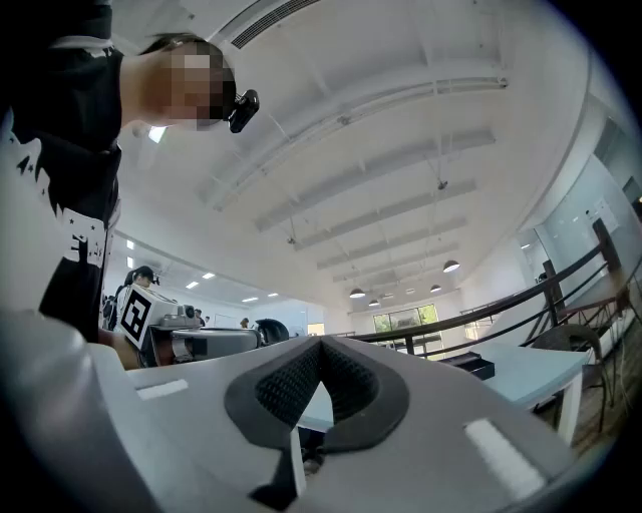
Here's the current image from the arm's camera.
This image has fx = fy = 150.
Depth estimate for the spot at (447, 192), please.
10.0 feet
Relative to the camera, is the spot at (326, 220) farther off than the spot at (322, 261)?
No
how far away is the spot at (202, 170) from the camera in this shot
6.8 feet
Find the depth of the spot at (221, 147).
5.9 feet
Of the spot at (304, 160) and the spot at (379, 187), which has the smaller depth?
The spot at (304, 160)
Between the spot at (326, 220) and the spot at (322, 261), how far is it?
7.0 feet
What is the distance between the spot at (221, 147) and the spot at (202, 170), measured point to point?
2.0 feet
